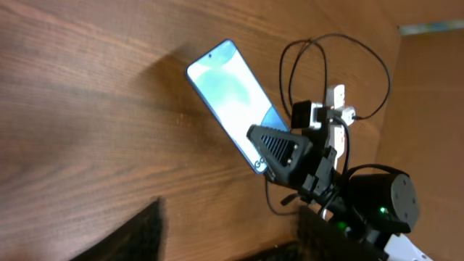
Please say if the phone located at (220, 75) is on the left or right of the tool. Left
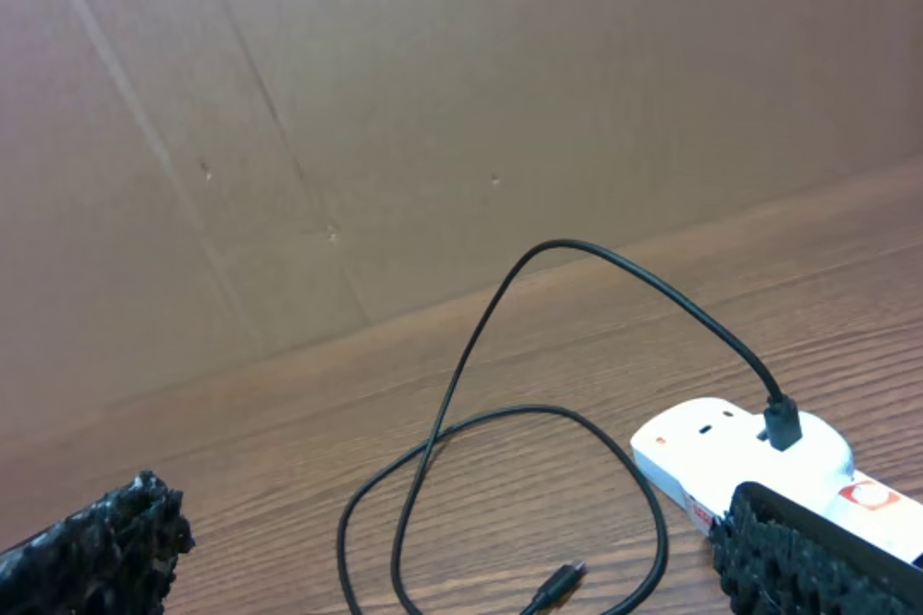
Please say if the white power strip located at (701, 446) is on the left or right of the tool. Right
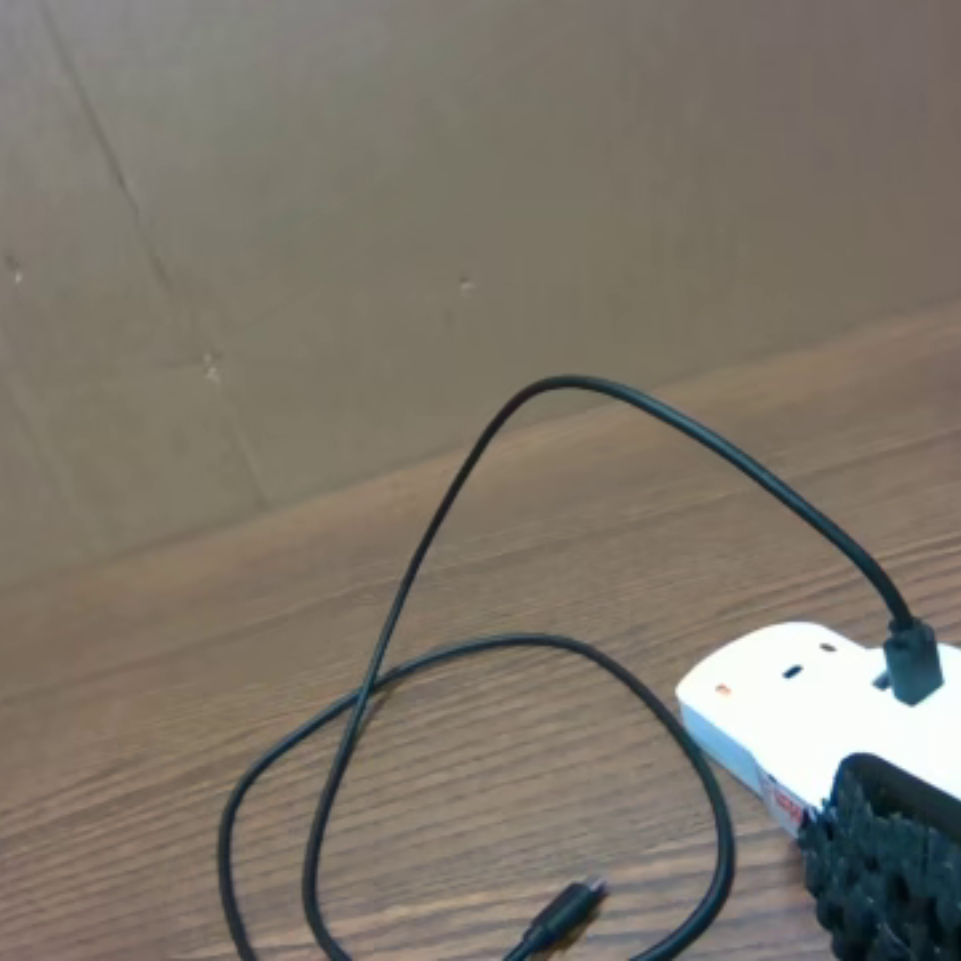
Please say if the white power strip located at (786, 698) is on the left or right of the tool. Right
